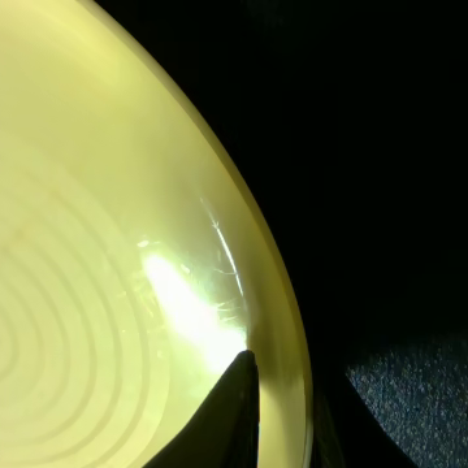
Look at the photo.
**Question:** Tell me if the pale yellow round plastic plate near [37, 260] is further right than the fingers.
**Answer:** no

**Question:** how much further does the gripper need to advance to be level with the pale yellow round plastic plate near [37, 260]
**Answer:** around 2.0 centimeters

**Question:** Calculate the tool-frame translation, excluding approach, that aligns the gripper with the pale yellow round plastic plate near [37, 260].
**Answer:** left 6.0 centimeters and up 2.1 centimeters

